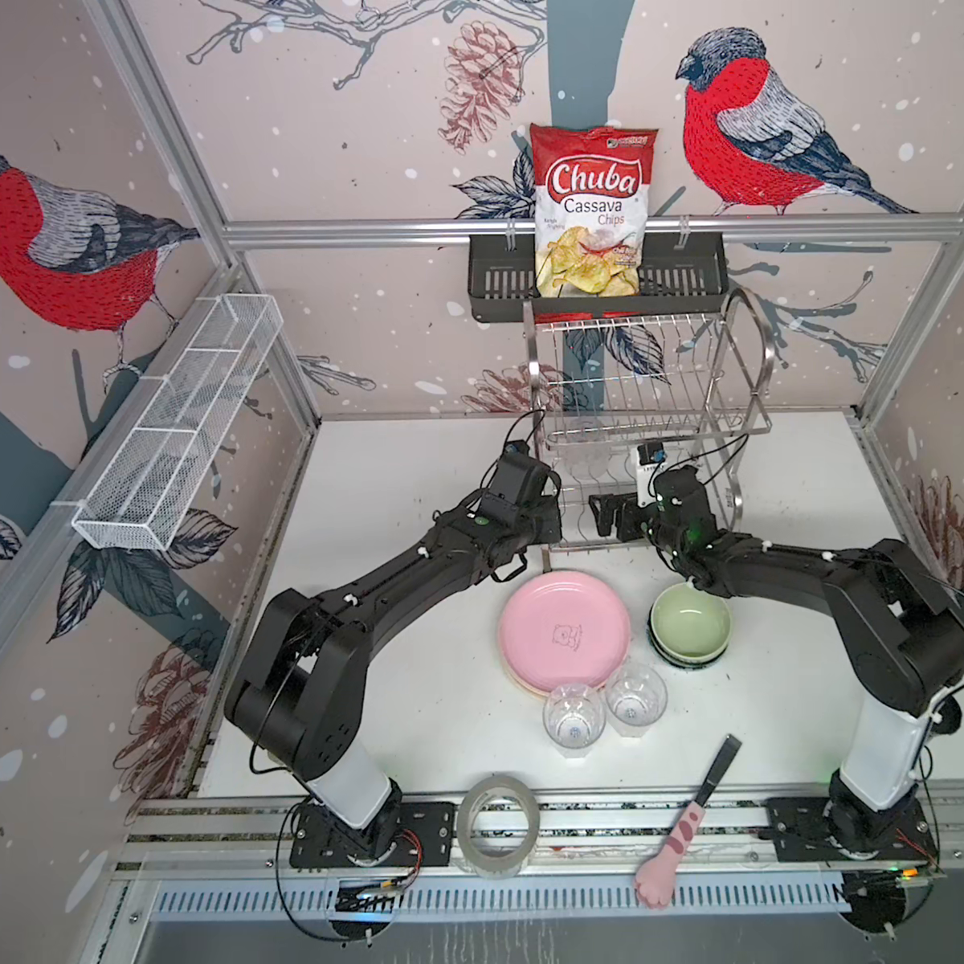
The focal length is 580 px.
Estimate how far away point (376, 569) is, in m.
0.55
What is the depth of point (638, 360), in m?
1.19
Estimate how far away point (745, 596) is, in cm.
68.0
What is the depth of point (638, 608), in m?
0.95
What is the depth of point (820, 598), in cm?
53.2
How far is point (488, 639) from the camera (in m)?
0.93
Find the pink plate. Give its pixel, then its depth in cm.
(561, 627), 90.8 cm
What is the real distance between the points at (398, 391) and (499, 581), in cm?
64.8
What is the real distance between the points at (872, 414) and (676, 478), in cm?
71.6
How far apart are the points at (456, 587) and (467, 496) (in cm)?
13.6
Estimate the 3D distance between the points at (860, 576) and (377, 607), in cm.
44.4
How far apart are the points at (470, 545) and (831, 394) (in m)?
0.95
